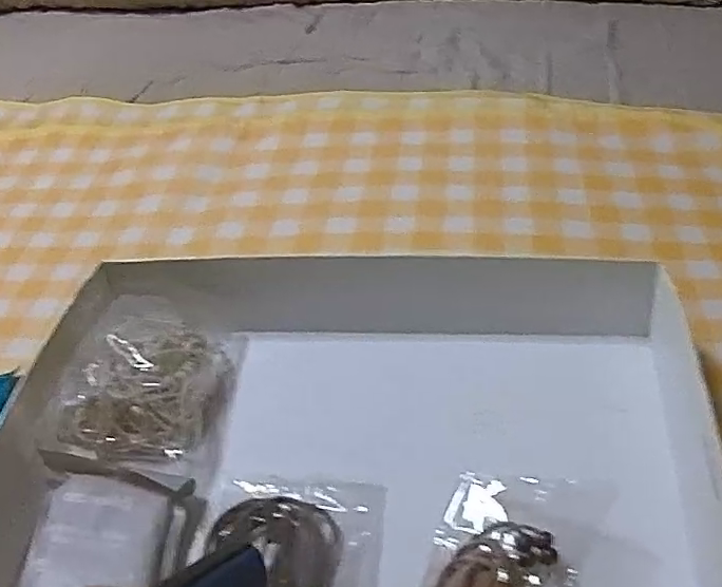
Q: How much more distant from the viewpoint is the point at 127,434 than the flat grey pouch at 97,548? Use a full sentence.
A: Relative to the camera, the point at 127,434 is deeper than the flat grey pouch at 97,548 by 5.4 cm.
Q: Need depth of the white shallow box at 380,297 from the camera. Use a full sentence.
A: The distance from the camera to the white shallow box at 380,297 is 42.5 cm.
Q: camera-to-point at 210,247 minus camera-to-point at 122,464? Use a full sentence.
A: The offset in depth of the point at 210,247 relative to the point at 122,464 is 17.7 cm.
